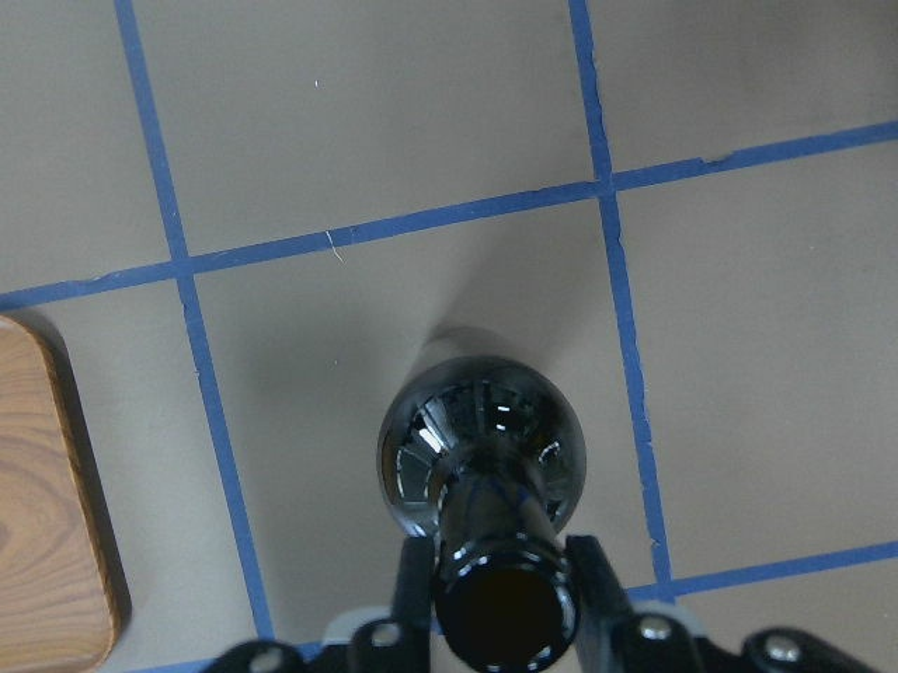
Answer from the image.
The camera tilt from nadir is 7°.
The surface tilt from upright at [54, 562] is 89°.
